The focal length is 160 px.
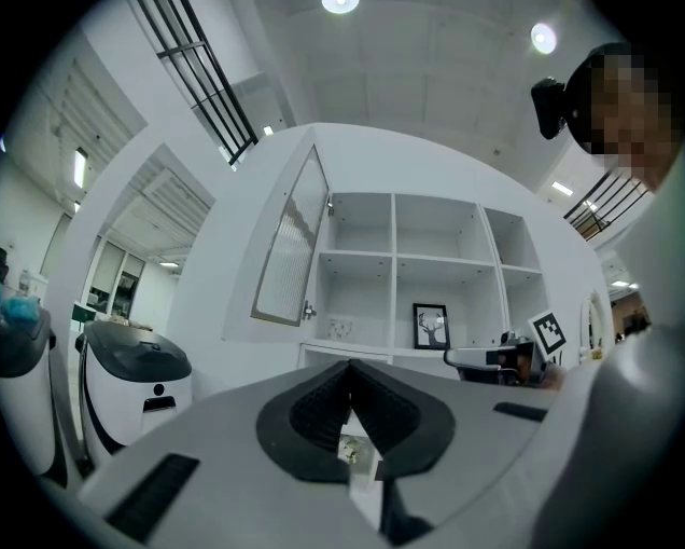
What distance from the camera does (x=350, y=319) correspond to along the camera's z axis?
2.317 feet

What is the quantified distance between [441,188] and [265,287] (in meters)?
1.235

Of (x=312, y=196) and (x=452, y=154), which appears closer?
(x=312, y=196)

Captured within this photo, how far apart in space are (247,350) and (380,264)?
2.557ft

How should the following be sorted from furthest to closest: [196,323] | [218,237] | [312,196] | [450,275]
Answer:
[218,237], [196,323], [450,275], [312,196]

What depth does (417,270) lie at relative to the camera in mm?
603

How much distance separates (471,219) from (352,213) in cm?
58.6

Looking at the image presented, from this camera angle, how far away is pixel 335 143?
135.1cm

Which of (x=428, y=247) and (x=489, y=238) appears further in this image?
(x=428, y=247)

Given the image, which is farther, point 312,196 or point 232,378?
point 232,378

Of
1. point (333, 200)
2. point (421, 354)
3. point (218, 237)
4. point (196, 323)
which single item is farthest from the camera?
point (218, 237)

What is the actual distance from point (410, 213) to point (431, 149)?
1063mm

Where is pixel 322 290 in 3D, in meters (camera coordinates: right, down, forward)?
(-0.081, 0.066, 0.657)

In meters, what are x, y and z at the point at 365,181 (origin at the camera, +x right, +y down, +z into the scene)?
(0.161, -0.657, 1.054)

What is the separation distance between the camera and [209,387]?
672mm

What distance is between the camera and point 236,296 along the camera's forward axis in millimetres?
237

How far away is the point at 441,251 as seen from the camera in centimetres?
77.1

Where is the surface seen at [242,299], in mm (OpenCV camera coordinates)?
(-169, 42, 250)

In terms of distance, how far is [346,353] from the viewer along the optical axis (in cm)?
45.2

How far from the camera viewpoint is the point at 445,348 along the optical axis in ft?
1.819

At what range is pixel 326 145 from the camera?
1.363 meters

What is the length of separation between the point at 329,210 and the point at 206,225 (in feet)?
4.247

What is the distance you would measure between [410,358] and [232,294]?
677mm
